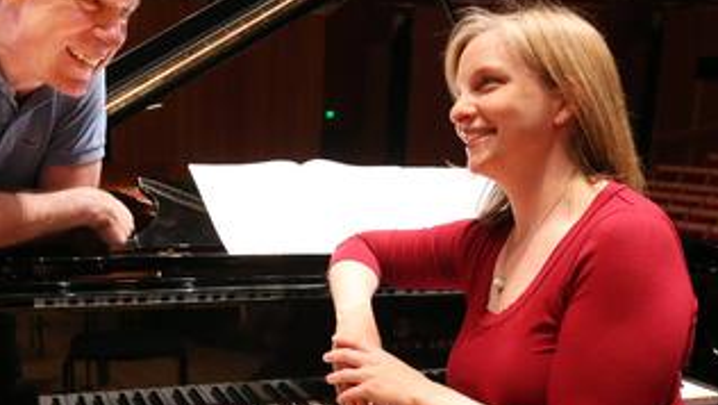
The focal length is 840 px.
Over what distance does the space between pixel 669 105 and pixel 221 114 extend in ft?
21.4

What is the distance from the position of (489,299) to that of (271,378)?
463 millimetres

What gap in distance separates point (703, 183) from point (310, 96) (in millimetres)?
4574

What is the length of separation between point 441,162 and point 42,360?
9.93m

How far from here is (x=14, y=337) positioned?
4.57 feet

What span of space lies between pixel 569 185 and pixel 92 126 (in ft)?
2.96

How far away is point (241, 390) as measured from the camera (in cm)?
157

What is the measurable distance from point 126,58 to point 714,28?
38.7ft

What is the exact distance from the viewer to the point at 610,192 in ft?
4.19

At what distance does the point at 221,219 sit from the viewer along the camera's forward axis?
1829 millimetres

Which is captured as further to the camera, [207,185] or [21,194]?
[207,185]

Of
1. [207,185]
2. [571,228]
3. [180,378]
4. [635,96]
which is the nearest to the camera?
[571,228]

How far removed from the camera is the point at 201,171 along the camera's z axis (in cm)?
204

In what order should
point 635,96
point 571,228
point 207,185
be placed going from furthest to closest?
point 635,96
point 207,185
point 571,228

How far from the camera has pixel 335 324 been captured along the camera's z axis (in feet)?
5.38

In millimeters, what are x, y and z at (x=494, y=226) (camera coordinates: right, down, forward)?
(236, 44, 1535)

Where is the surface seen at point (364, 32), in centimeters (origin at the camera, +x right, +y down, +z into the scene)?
(5, -235, 1200)

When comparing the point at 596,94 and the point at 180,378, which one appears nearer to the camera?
the point at 596,94

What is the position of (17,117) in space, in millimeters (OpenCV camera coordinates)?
(-616, -154, 1468)

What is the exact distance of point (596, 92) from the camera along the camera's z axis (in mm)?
1291

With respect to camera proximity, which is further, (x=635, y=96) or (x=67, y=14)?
(x=635, y=96)

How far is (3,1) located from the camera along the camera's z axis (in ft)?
4.47

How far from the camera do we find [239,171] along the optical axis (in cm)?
210
